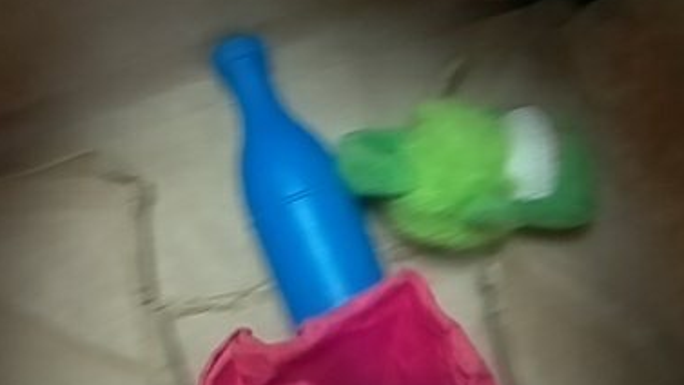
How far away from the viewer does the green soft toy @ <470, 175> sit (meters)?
0.163
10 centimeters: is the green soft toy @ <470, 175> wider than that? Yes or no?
No
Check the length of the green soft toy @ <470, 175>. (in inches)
2.7
